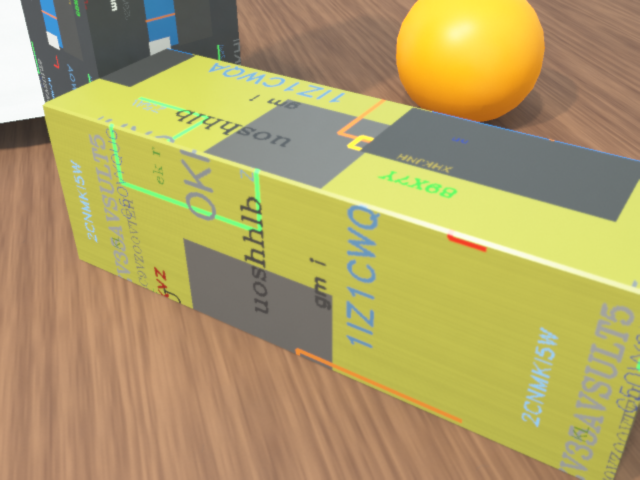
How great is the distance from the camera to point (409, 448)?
21.8 cm

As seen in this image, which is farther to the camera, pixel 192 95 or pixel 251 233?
pixel 192 95

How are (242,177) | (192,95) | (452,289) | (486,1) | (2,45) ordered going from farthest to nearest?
1. (2,45)
2. (486,1)
3. (192,95)
4. (242,177)
5. (452,289)

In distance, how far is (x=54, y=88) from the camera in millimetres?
342

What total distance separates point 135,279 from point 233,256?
0.059 metres

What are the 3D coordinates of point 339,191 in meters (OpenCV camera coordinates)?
(0.005, -0.014, 0.207)

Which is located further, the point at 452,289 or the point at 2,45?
the point at 2,45

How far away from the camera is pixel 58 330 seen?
0.864 feet

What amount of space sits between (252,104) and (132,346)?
94 millimetres

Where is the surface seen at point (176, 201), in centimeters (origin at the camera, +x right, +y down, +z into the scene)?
(-4.8, -1.3, 24.5)

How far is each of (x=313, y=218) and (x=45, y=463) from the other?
106mm

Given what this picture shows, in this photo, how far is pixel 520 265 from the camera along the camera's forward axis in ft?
0.601

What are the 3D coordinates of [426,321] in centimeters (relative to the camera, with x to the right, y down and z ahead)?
(3.0, 2.3, 21.0)

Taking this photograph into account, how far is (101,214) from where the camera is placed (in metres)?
0.273

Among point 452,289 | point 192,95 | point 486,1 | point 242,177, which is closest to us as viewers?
point 452,289

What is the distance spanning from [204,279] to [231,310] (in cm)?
1.4

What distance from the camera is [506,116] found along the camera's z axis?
1.329 feet

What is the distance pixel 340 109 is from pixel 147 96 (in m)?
0.070

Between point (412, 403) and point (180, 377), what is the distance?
3.01 inches

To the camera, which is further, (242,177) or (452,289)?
(242,177)

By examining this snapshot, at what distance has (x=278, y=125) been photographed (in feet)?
0.796

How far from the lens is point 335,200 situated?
0.206 meters

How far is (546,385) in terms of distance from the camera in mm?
198
